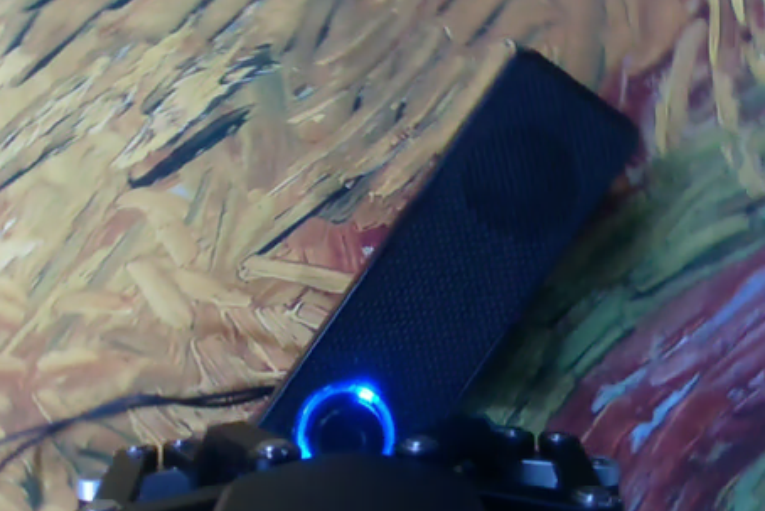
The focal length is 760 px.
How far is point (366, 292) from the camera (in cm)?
28.2
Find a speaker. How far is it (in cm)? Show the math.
Location: (536, 155)
Edge pixels: (391, 233), (516, 321)
Size in the image = √((516 - 391)² + (321 - 233)²) = 153 px
Real size ≈ 5.7 cm
Depth = focal length × real size / size in the image = 760 × 5.7 / 153 = 28.3 cm
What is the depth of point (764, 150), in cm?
34.4
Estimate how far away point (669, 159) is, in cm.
34.3
